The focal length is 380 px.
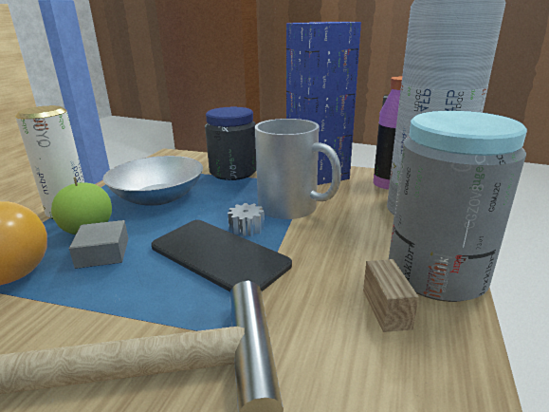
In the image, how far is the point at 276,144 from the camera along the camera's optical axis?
43.2 centimetres

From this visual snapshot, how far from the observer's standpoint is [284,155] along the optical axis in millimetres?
436

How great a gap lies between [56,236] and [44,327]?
0.160m

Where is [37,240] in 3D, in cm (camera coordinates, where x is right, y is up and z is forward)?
(-22.2, -3.2, 35.7)

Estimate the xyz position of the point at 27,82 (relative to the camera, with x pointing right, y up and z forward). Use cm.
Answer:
(-51.7, 26.0, 79.4)

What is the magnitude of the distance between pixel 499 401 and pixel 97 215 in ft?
1.317

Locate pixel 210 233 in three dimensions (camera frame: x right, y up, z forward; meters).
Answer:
(-0.071, -0.030, 0.429)

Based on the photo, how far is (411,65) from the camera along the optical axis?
0.404 meters

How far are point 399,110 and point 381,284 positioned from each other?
0.226m

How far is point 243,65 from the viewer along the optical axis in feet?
7.845

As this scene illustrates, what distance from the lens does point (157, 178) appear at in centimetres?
57.4

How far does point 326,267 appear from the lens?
1.252ft

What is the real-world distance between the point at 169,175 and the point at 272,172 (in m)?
0.202

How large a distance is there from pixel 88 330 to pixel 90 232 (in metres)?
0.125

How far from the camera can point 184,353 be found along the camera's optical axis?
0.849 ft

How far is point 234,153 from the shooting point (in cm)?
56.4

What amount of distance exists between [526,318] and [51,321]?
4.998 feet

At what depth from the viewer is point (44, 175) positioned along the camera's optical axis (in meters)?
0.449
